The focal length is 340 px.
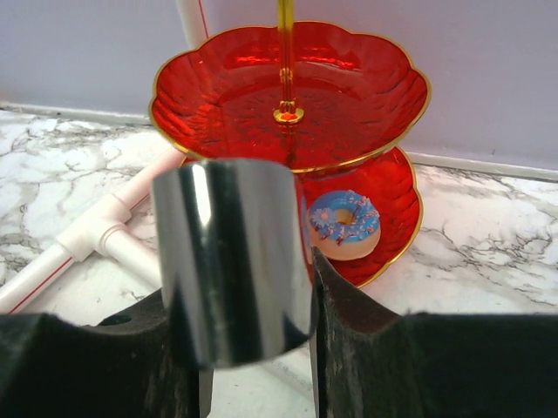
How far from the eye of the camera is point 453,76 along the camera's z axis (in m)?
0.334

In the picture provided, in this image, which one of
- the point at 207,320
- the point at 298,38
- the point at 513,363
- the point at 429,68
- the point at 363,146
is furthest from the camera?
the point at 429,68

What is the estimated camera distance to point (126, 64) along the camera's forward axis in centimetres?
42.9

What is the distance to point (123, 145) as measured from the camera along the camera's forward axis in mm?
438

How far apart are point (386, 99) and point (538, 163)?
0.793ft

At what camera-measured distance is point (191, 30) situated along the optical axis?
1.090ft

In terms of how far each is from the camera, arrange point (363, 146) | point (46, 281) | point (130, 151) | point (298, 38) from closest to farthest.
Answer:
point (363, 146)
point (298, 38)
point (46, 281)
point (130, 151)

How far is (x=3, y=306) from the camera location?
279 millimetres

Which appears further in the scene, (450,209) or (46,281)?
(450,209)

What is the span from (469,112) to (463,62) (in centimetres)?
5.7

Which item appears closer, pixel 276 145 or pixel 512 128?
pixel 276 145

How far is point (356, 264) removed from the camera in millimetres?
294

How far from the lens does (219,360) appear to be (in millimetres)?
79

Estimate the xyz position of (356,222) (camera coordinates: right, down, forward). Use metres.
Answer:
(0.064, 0.009, 0.296)

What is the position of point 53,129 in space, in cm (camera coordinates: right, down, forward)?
(-31.8, -11.5, 47.1)

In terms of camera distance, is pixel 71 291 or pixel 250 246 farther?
pixel 71 291

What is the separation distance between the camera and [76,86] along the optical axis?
483mm

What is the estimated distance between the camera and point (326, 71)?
0.907ft

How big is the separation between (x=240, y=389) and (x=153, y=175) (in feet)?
0.766

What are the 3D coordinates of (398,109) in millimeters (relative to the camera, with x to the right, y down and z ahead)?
(80, -70, 234)

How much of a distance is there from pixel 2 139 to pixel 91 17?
221 mm

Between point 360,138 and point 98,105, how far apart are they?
430 mm

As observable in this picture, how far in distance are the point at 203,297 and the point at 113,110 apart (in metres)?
0.501
